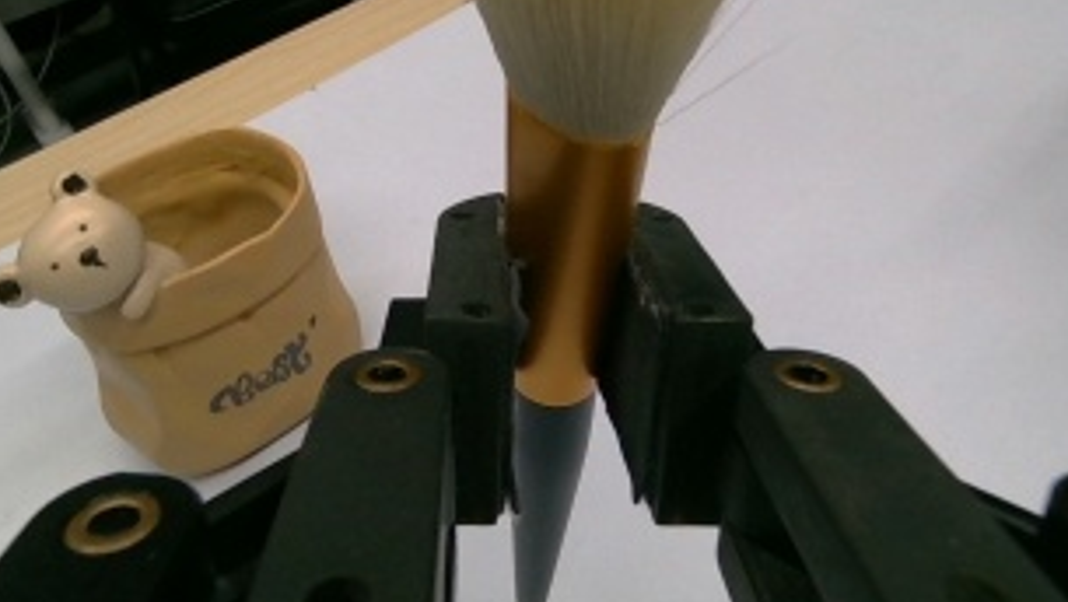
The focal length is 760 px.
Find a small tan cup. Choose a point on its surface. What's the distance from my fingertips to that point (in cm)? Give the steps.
Where the fingertips would meet: at (569, 313), depth: about 11.4 cm
Small tan cup: at (211, 369), depth: about 21.1 cm
Forward = object depth - fingertip depth = 21.1 - 11.4 = 9.7 cm
Right of the fingertips: about -9.1 cm
Down from the fingertips: about 2.2 cm
Distance = sqrt(forward^2 + right^2 + down^2) = sqrt(9.7^2 + (-9.1)^2 + 2.2^2) = 13.5 cm
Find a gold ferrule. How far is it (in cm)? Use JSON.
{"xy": [572, 180], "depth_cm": 8.4}
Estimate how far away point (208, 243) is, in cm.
25.3
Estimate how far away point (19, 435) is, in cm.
25.7
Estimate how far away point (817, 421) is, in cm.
6.8
